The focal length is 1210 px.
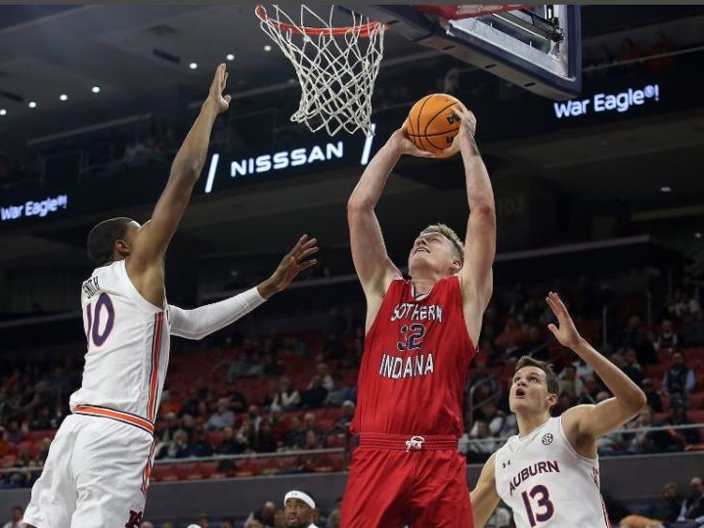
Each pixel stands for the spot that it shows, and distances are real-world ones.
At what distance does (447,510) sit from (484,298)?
0.91 m

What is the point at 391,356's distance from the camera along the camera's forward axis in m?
4.94

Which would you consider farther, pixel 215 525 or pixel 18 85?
pixel 18 85

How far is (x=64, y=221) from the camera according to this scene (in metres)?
26.0

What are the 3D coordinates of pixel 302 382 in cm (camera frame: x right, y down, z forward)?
(-89, 215, 2194)

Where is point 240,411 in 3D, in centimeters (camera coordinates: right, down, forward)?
(-192, 253, 2083)

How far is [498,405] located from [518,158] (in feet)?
25.4

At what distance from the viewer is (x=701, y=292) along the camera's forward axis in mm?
19983

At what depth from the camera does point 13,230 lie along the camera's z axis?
2676 cm

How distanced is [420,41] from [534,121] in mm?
14183

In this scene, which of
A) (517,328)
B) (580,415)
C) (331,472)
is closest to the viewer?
(580,415)

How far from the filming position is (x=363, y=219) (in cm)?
526

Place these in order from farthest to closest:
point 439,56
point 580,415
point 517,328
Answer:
1. point 439,56
2. point 517,328
3. point 580,415

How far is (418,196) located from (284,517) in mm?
14195

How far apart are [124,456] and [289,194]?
66.2 ft

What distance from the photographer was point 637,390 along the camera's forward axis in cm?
593

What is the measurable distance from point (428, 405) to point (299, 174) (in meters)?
18.2

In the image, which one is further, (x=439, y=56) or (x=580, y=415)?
(x=439, y=56)

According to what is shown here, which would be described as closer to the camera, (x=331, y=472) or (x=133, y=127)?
(x=331, y=472)

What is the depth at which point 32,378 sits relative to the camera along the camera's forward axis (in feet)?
88.0

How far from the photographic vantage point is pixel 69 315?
2846cm

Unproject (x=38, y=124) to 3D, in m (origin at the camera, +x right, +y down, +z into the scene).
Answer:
(-7.70, -3.43, 29.93)

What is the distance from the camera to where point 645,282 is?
22.0 m
